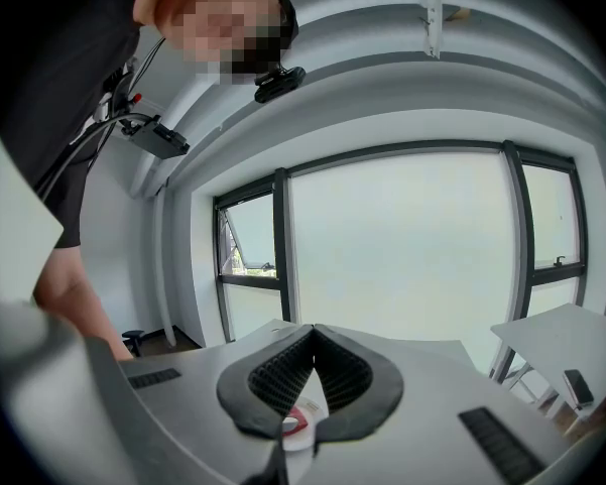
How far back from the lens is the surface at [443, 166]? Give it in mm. Approx. 637 millimetres.
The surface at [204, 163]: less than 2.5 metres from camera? Yes.
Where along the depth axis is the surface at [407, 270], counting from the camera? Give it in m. Approx. 0.754 metres.
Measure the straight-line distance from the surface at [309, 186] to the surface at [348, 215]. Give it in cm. Approx. 35.6 centimetres.
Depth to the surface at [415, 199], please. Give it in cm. Approx. 72.9 centimetres.
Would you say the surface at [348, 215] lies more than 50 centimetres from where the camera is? Yes.
